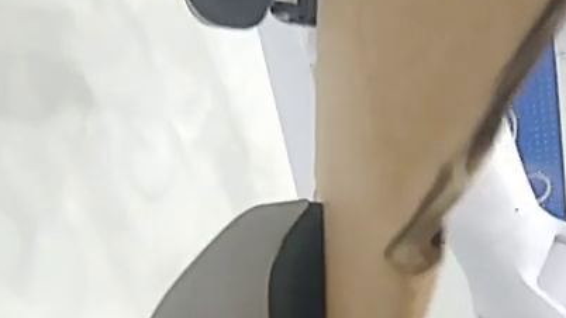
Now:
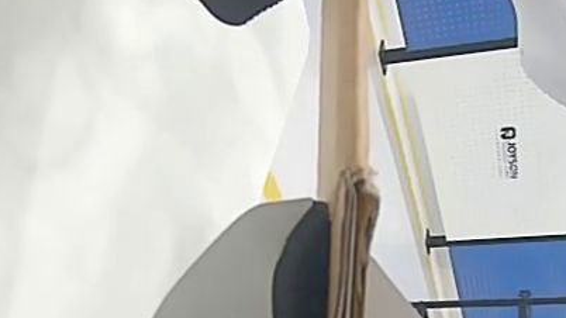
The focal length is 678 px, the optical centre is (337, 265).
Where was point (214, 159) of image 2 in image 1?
out of view
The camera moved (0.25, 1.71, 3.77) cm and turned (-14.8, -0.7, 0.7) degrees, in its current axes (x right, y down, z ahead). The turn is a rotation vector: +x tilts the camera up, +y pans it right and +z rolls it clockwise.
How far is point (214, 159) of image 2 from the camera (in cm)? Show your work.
Same point in image 1: out of view, so can't triangulate
Depth by eye: about 50.1 cm
